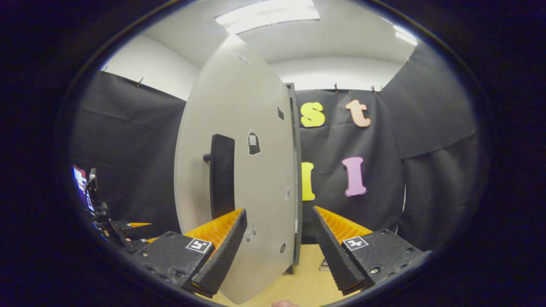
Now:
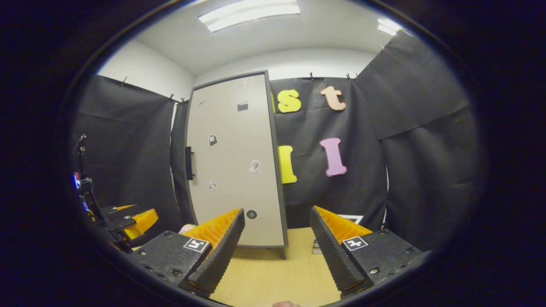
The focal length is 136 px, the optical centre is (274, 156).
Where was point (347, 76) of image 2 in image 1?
[372, 88]
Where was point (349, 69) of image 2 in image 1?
[375, 81]
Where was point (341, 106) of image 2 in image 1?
[366, 123]
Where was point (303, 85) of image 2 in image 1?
[328, 98]
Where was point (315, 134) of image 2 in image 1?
[337, 151]
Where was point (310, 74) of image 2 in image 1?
[335, 85]
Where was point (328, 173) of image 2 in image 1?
[347, 193]
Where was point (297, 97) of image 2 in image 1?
[320, 111]
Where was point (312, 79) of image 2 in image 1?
[337, 92]
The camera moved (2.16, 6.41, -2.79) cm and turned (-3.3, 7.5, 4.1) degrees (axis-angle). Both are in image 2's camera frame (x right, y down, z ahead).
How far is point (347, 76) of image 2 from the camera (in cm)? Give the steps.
Match in image 1: (372, 88)
Lens distortion: too large to triangulate
Depth by eye ≈ 93.7 cm
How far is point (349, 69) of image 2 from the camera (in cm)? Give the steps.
Match in image 1: (375, 81)
Lens distortion: too large to triangulate
Depth by eye ≈ 94.0 cm
